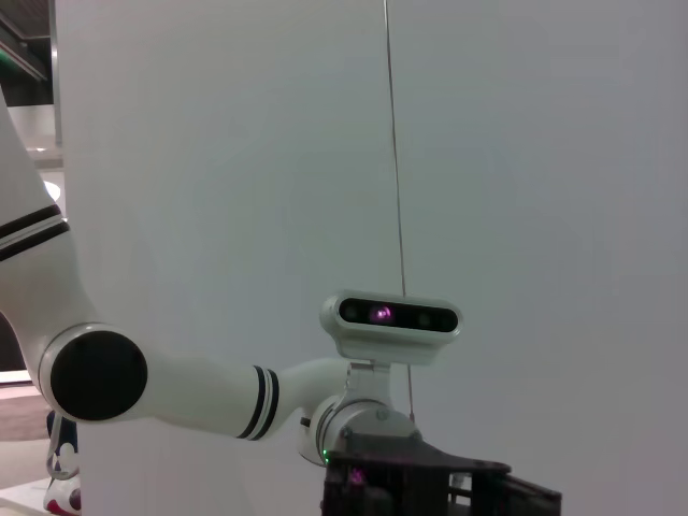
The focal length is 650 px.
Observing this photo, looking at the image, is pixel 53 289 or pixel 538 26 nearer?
pixel 53 289

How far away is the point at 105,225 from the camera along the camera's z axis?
809mm

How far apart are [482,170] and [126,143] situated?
439 millimetres

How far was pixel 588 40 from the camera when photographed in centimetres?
79.1

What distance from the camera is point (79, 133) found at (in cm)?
80.9

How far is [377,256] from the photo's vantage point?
80.2 centimetres

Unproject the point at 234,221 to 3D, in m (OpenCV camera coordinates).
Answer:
(-0.145, -0.047, 0.809)

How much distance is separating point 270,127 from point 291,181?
0.071 meters

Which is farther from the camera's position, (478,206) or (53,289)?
(478,206)

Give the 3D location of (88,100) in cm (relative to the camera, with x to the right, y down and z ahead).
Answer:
(-32.3, -19.6, 80.9)

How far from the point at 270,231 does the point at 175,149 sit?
155 millimetres

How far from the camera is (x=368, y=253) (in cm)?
80.3

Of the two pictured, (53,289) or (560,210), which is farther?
(560,210)

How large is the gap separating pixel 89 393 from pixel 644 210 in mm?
651

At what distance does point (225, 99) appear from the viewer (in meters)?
0.808

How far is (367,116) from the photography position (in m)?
0.802

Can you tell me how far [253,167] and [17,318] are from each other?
0.420 metres

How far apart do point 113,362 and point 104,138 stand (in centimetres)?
46.5

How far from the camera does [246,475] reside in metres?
0.812

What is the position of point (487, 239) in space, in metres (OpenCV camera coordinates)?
(0.166, -0.025, 0.796)

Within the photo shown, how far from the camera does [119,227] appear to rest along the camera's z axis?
0.809m
